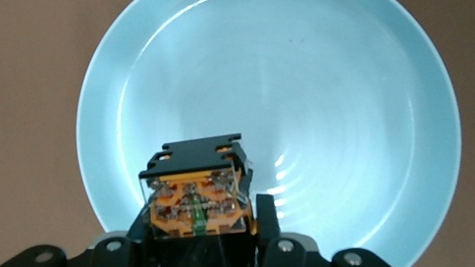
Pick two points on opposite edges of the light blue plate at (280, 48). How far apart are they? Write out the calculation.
Physical size ≈ 17.8 cm
Edge pixels: (87, 76), (458, 127)
Size in pixels = sqrt((458 - 87)^2 + (127 - 76)^2) = 374 px
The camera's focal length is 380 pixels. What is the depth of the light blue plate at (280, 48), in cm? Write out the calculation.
Depth = focal length * physical size / size in pixels = 380 * 17.8 / 374 = 18.1 cm
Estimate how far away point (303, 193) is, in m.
0.196
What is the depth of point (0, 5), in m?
0.212
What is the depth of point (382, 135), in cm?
18.9
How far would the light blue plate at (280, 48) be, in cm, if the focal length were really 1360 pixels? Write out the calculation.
Depth = focal length * physical size / size in pixels = 1360 * 17.8 / 374 = 64.7 cm
